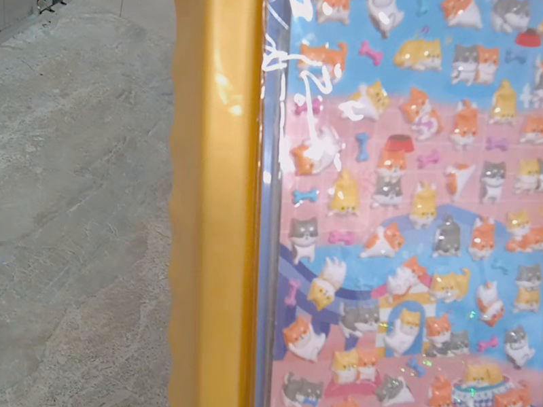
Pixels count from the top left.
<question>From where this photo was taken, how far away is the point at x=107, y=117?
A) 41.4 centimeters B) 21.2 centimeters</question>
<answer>A</answer>
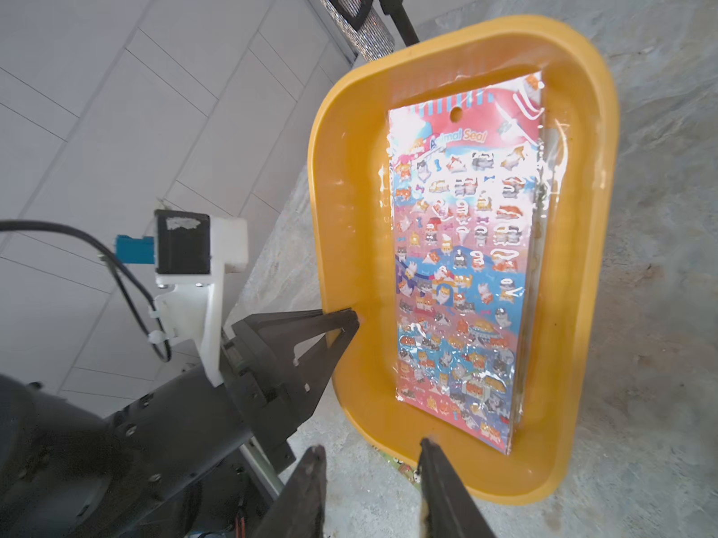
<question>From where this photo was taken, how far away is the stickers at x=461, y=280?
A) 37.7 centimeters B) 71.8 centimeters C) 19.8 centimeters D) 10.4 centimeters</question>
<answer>C</answer>
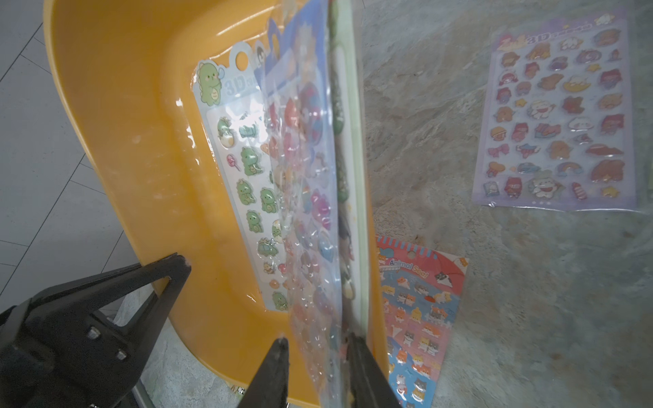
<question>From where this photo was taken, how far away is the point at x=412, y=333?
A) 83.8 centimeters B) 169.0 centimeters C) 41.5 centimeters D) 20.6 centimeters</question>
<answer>D</answer>
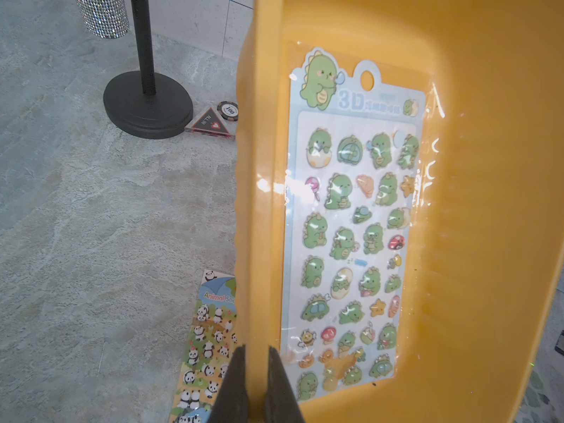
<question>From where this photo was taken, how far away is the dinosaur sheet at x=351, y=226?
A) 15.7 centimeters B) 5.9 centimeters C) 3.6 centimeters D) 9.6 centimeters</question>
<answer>A</answer>
